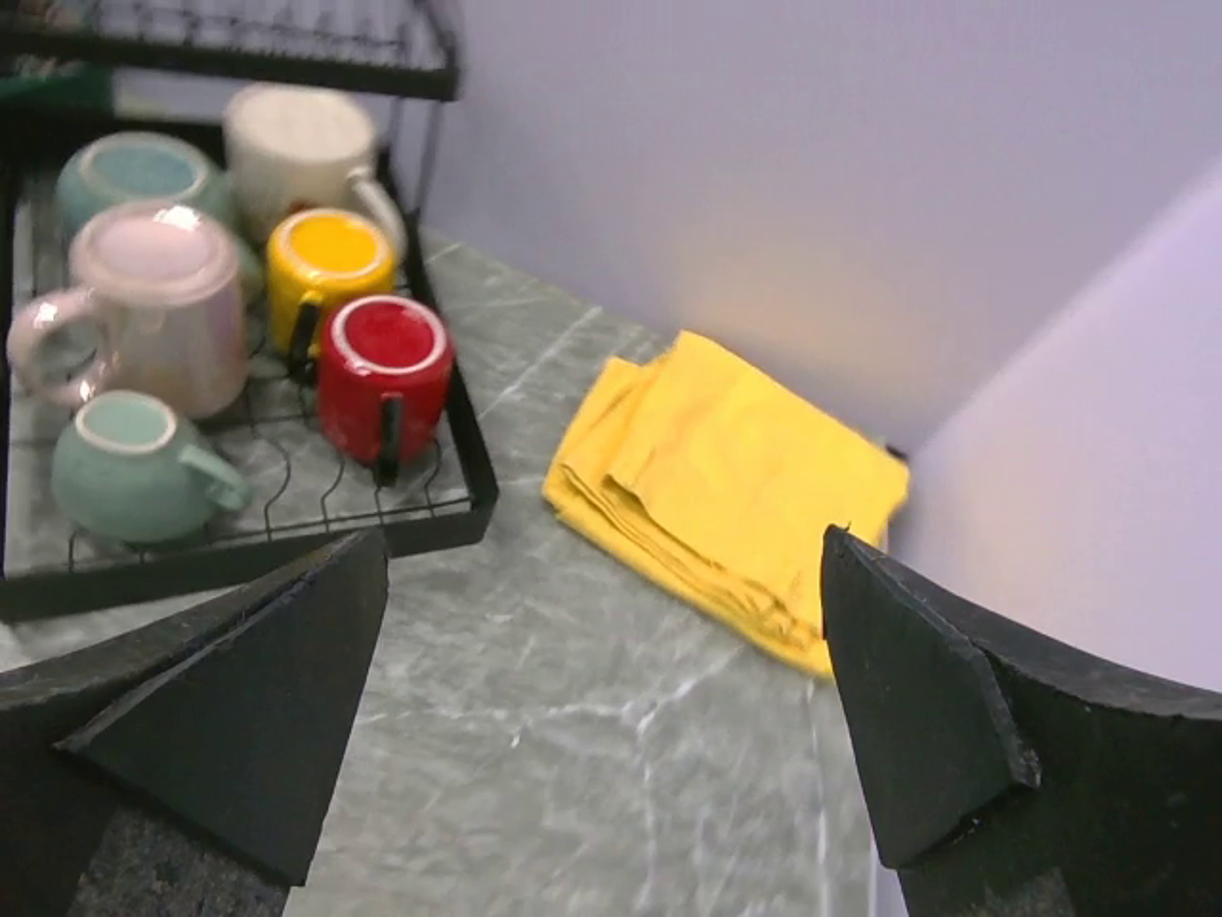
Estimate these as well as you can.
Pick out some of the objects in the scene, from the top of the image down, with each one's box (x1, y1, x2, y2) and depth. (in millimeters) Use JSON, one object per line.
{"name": "black metal dish rack", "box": [0, 0, 498, 623], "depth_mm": 528}
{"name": "white mug", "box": [223, 84, 407, 258], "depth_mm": 527}
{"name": "green mug", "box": [55, 132, 263, 304], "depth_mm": 493}
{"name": "white mug", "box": [8, 201, 248, 418], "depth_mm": 419}
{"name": "yellow mug", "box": [267, 208, 397, 374], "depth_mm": 510}
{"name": "red mug", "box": [317, 294, 454, 483], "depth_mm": 479}
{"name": "yellow cloth", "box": [542, 332, 907, 674], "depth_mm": 622}
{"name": "green mug", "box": [52, 390, 252, 544], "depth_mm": 416}

